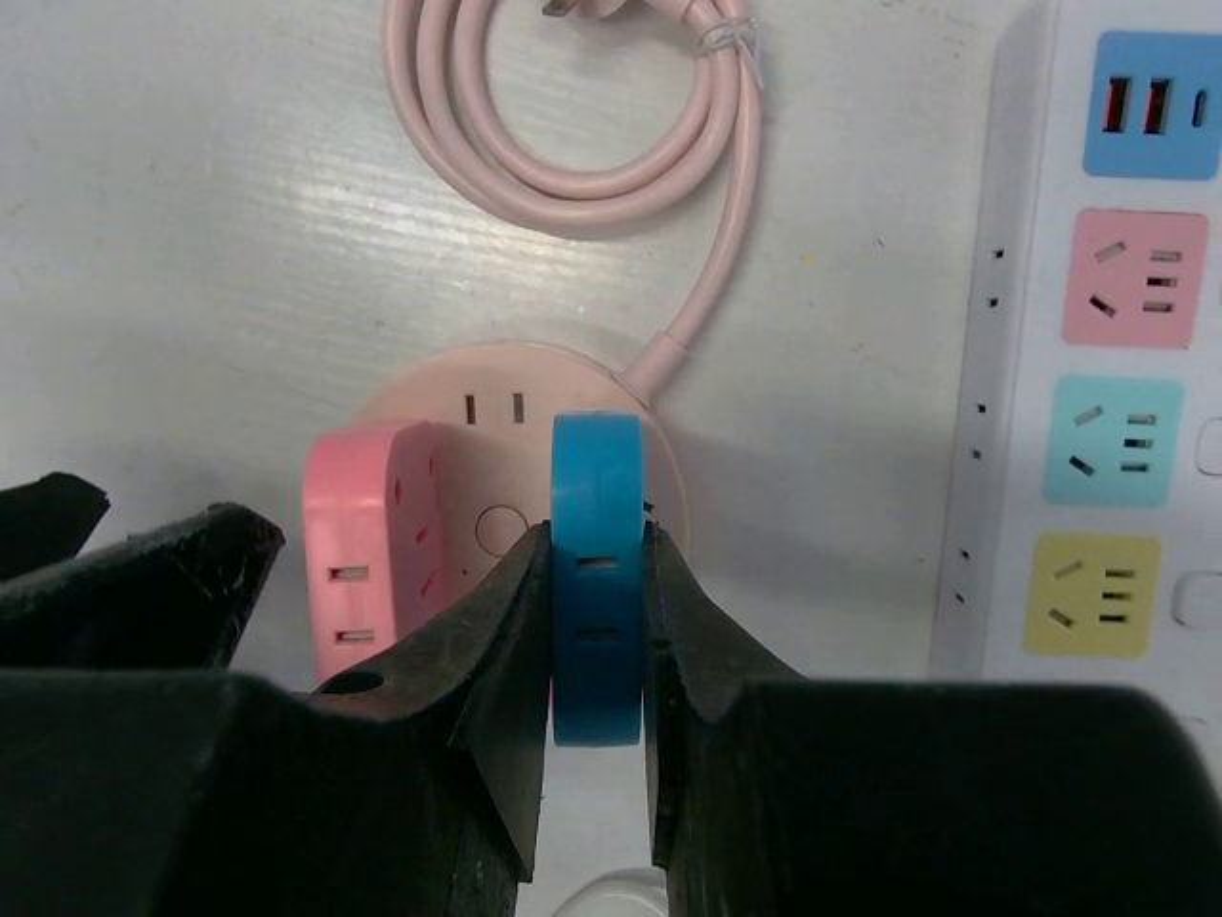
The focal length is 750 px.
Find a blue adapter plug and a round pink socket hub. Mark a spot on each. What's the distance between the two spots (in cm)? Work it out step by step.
Blue adapter plug: pixel (598, 469), depth: about 13.2 cm
Round pink socket hub: pixel (501, 405), depth: about 19.5 cm
Offset across the image: about 3.2 cm
Depth offset = 19.5 - 13.2 = 6.3 cm
Distance = sqrt(offset across the image^2 + depth offset^2) = sqrt(3.2^2 + 6.3^2) = 7.1 cm
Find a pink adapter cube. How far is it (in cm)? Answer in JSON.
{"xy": [373, 545], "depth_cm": 14.3}
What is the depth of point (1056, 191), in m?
0.19
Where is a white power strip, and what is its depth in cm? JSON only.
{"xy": [1127, 344], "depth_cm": 19.1}
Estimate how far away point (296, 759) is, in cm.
3.2
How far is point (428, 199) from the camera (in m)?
0.22
